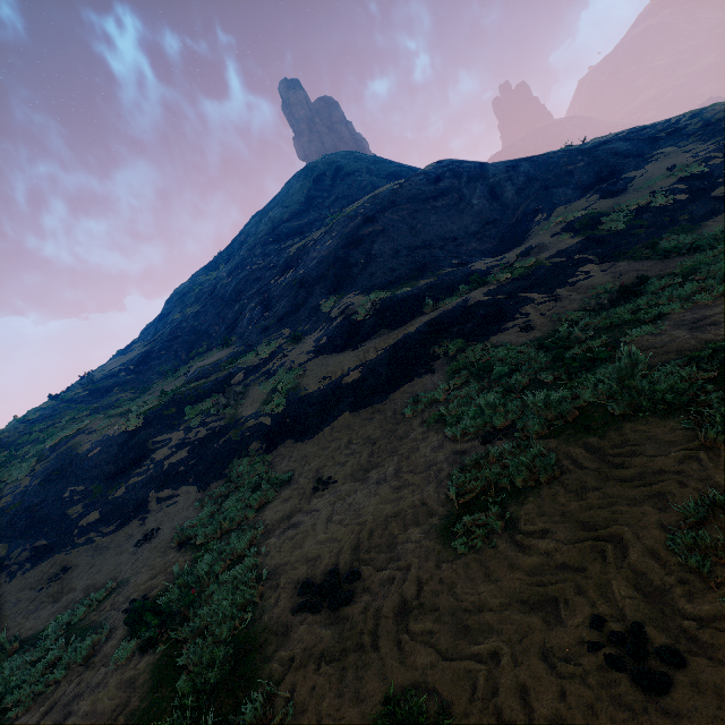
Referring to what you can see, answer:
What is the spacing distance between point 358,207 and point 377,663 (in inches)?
947

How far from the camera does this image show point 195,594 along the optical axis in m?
5.59

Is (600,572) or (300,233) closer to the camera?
(600,572)

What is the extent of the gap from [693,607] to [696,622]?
96mm

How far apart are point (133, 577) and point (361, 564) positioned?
251 inches

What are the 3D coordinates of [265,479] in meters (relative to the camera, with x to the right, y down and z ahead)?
(-2.38, 2.88, 8.91)

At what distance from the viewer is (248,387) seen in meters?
14.8

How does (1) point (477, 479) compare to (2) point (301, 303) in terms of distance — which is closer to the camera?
(1) point (477, 479)

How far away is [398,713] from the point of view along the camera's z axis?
2.38m

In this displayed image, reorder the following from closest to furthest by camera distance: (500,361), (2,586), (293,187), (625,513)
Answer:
(625,513)
(500,361)
(2,586)
(293,187)

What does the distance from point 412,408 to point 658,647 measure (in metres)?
6.92

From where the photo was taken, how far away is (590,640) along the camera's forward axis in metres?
2.36

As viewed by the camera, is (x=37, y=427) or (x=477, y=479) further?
(x=37, y=427)

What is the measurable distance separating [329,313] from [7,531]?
1414 centimetres

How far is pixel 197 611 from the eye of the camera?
4820mm

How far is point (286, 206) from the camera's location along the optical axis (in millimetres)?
36188

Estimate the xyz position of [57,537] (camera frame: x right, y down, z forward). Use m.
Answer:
(-9.57, 5.48, 11.36)

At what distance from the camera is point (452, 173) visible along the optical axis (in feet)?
76.2

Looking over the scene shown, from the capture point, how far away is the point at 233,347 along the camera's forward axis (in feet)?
66.6

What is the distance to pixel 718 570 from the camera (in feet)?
7.80

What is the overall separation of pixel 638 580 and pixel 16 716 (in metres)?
7.73

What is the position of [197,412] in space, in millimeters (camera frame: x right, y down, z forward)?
(-6579, 2012, 14469)

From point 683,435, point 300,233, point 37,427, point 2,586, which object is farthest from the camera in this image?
point 300,233
